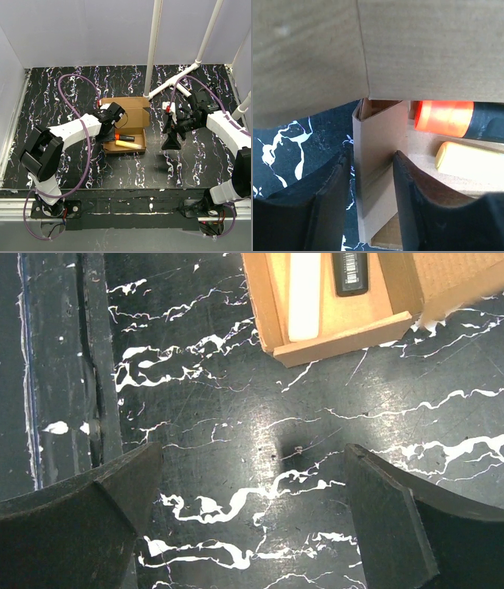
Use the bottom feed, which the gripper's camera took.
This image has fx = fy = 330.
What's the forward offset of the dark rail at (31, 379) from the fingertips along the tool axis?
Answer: 16.0 cm from the fingertips.
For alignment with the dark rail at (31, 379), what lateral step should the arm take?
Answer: 23.3 cm to the left to line up with the dark rail at (31, 379).
